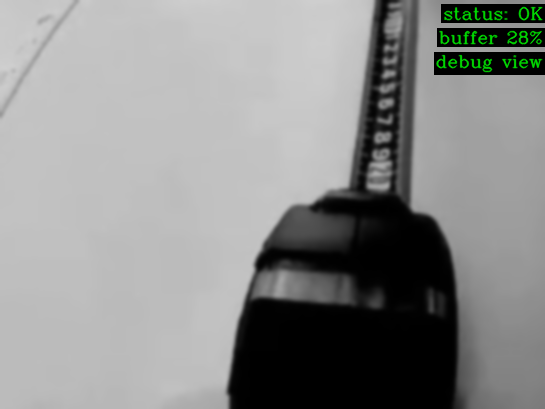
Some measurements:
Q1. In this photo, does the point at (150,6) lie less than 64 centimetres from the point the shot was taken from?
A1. yes

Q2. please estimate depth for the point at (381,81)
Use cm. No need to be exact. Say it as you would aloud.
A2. nineteen centimetres

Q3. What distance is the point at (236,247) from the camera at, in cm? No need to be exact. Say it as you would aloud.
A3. seventeen centimetres

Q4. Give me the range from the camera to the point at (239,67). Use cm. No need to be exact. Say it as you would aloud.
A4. twenty-three centimetres

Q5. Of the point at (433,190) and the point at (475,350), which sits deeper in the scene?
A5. the point at (433,190)

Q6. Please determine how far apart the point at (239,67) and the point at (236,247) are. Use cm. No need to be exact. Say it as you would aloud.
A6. eleven centimetres

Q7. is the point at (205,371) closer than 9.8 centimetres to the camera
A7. no

